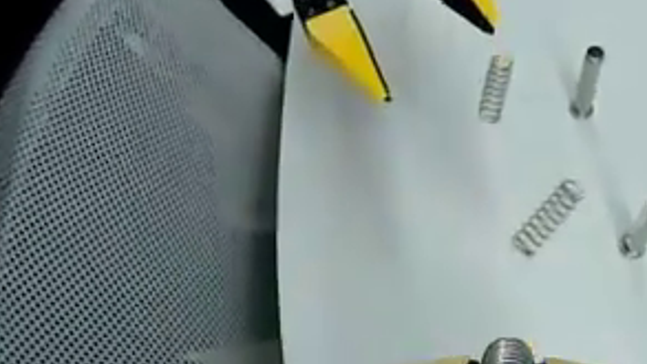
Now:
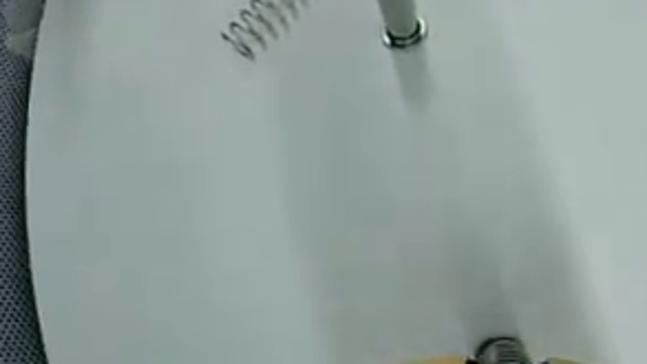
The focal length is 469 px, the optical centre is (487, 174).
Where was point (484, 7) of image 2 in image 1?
out of view
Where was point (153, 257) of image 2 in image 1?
out of view
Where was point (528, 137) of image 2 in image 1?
out of view
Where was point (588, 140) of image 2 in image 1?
out of view
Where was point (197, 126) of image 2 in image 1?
[487, 310]
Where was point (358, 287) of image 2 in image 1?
out of view
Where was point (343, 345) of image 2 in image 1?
out of view
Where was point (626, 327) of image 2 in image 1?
out of view
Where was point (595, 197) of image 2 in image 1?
out of view
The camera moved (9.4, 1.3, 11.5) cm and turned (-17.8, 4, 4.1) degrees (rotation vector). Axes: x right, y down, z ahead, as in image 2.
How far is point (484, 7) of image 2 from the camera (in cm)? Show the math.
Match in image 1: out of view, so can't triangulate
Estimated depth ≈ 17.2 cm
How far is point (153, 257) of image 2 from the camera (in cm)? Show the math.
Match in image 1: out of view, so can't triangulate
Estimated depth ≈ 13.9 cm
